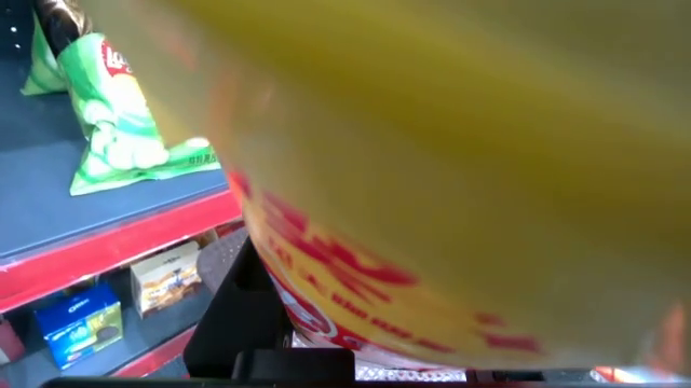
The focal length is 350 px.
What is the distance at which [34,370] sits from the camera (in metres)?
0.555

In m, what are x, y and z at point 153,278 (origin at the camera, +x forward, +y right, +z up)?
(0.595, -0.319, -0.142)

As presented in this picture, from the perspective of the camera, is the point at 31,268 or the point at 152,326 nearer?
the point at 31,268

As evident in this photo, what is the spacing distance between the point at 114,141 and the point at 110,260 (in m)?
0.118

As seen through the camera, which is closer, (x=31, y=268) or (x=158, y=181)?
(x=31, y=268)

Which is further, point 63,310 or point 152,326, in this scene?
point 152,326

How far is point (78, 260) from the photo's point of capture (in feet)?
1.074

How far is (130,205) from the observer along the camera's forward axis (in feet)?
1.198

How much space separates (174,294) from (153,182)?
364 millimetres

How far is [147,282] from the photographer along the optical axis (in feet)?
1.933

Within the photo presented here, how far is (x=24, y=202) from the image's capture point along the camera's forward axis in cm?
32.4

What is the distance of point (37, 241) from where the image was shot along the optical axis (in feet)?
1.001

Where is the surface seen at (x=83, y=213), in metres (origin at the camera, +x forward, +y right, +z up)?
(0.339, -0.250, -0.019)

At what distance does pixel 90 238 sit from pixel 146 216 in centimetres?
5.3

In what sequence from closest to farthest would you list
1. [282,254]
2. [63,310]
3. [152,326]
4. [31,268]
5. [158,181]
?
1. [282,254]
2. [31,268]
3. [158,181]
4. [63,310]
5. [152,326]

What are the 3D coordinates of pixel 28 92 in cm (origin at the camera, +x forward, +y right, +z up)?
(39.9, -35.7, 11.7)

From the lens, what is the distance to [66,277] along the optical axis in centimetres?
32.4

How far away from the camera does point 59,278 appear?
0.320 meters

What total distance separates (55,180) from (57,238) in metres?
0.071

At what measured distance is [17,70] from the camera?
0.416m

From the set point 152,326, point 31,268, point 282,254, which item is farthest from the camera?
point 152,326

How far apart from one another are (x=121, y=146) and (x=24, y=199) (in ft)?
0.311
